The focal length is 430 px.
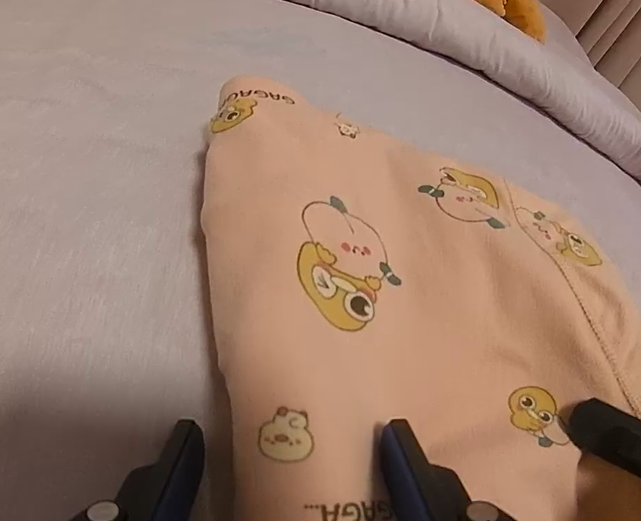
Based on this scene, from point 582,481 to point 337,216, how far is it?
0.436 ft

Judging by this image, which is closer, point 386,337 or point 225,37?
point 386,337

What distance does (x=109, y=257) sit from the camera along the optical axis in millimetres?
139

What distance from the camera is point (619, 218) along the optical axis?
0.399 m

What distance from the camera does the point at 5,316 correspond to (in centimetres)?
11.0

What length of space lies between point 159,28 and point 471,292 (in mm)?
279

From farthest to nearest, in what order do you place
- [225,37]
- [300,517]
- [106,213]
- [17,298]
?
[225,37]
[106,213]
[17,298]
[300,517]

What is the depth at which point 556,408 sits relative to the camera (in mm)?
132

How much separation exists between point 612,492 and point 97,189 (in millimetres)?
233

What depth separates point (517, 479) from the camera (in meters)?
0.114

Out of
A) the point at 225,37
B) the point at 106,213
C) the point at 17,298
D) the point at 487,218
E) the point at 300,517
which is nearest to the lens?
the point at 300,517

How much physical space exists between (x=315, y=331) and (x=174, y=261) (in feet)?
0.211

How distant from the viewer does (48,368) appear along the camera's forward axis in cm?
10.7

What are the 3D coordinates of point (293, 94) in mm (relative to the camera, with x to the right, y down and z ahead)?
(-11, -75, 181)

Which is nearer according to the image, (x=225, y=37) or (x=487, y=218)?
(x=487, y=218)

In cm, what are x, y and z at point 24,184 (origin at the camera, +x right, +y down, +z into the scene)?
(-12.1, -3.6, 14.3)

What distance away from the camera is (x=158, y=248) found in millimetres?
149

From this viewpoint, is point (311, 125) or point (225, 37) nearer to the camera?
point (311, 125)

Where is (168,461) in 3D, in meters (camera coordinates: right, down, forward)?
(-0.035, 0.045, 0.084)

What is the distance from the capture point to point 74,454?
9.5cm

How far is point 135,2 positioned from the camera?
0.950 feet

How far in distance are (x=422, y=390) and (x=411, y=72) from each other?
1.102 ft

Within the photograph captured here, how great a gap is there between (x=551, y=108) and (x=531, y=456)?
513mm
